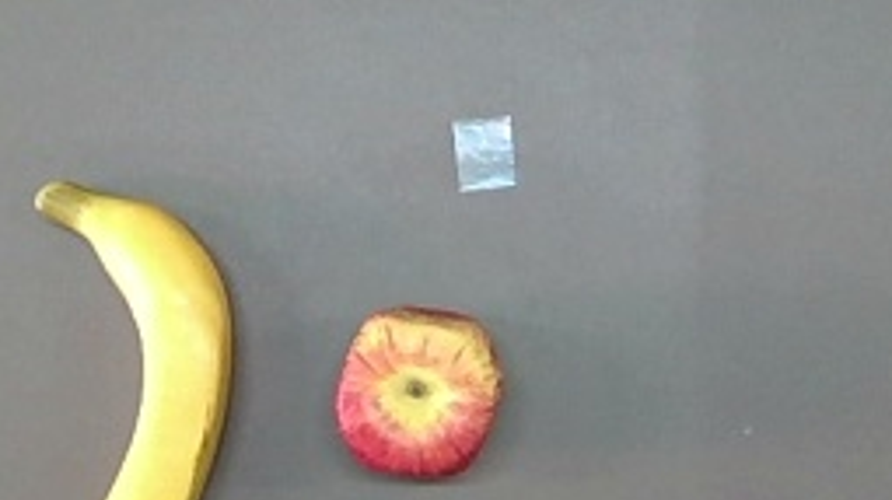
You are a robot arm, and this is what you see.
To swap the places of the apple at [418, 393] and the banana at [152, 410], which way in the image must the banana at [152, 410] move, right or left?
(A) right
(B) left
A
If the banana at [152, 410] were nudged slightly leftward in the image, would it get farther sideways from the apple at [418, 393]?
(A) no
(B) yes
B
